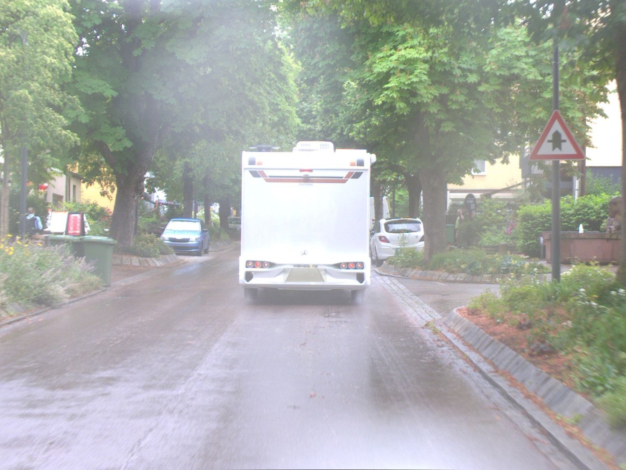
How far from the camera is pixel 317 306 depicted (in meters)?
22.5

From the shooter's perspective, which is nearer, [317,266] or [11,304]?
[11,304]

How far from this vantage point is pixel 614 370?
33.8 ft

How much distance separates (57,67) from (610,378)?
1664cm

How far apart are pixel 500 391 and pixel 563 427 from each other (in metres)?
1.98

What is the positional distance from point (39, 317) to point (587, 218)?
26091 millimetres

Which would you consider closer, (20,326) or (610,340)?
(610,340)

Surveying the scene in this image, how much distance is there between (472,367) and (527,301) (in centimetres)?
461

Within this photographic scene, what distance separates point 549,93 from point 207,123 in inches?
504

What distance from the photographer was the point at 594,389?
10.1 meters

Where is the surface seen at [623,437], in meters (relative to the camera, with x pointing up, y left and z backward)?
(-1.26, -1.96, -8.42)

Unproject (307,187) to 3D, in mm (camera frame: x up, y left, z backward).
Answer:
(791, 87, -22471)

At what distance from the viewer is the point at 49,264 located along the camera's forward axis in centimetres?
2422

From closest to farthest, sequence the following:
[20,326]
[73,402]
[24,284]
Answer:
[73,402] < [20,326] < [24,284]

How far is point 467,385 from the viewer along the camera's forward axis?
40.0ft

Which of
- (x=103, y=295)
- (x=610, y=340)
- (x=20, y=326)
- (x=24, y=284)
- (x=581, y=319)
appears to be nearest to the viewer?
(x=610, y=340)

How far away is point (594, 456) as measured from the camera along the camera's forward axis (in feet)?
27.5

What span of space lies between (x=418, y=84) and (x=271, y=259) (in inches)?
320

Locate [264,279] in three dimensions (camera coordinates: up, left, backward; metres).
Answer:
(-0.74, 0.80, -22.41)

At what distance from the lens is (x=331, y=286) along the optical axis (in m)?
22.4

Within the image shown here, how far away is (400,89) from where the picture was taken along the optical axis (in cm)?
2898

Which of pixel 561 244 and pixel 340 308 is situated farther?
pixel 561 244

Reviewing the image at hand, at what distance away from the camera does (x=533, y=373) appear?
1224 cm
